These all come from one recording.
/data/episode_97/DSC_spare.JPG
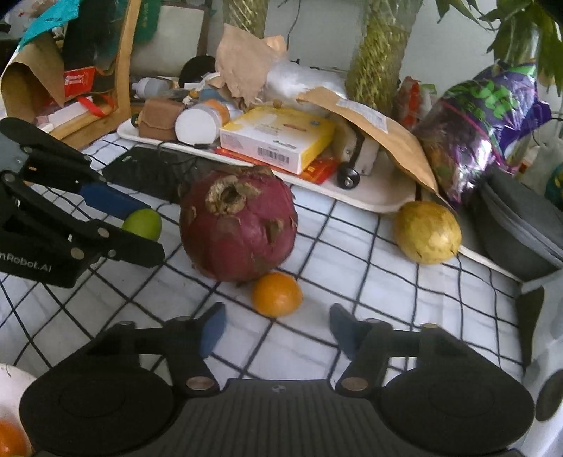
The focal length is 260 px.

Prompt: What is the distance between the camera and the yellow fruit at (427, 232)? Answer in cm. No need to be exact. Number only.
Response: 18

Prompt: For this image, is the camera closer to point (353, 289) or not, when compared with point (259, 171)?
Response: No.

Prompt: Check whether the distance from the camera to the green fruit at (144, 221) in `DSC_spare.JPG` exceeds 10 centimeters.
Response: Yes.

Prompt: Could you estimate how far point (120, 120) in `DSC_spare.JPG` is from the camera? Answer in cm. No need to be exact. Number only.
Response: 63

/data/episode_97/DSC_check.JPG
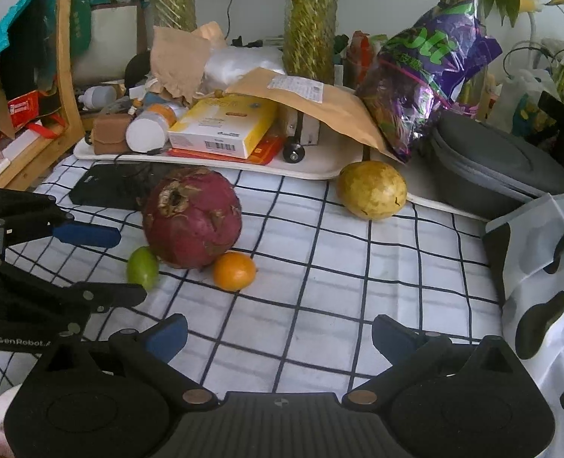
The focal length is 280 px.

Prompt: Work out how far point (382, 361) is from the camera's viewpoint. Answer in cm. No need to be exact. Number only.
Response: 17

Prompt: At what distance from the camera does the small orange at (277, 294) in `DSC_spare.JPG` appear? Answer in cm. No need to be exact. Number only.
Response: 15

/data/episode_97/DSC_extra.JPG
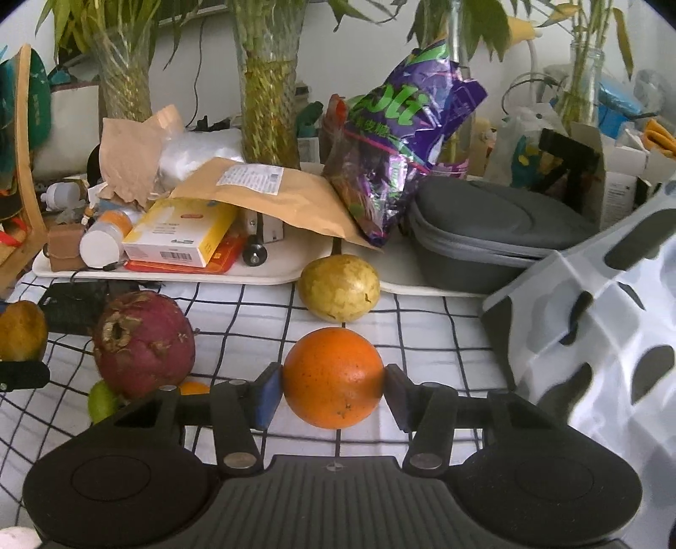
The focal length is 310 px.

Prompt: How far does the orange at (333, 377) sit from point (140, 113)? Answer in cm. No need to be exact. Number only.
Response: 47

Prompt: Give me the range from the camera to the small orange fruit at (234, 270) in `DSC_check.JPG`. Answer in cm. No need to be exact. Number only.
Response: 19

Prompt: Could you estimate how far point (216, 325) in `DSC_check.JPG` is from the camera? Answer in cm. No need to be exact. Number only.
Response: 19

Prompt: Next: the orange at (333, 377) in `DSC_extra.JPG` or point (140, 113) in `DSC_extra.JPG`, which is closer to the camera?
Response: orange at (333, 377) in `DSC_extra.JPG`

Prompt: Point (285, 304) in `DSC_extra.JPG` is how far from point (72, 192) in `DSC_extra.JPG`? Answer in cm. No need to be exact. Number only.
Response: 80

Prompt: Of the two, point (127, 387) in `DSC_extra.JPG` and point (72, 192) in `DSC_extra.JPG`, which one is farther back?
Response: point (72, 192) in `DSC_extra.JPG`

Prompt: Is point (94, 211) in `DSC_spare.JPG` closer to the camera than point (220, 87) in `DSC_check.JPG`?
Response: Yes.

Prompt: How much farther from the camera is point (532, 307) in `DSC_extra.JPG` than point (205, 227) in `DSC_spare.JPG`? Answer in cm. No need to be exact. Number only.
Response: 6

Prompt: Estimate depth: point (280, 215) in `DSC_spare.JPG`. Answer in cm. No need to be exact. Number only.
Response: 15

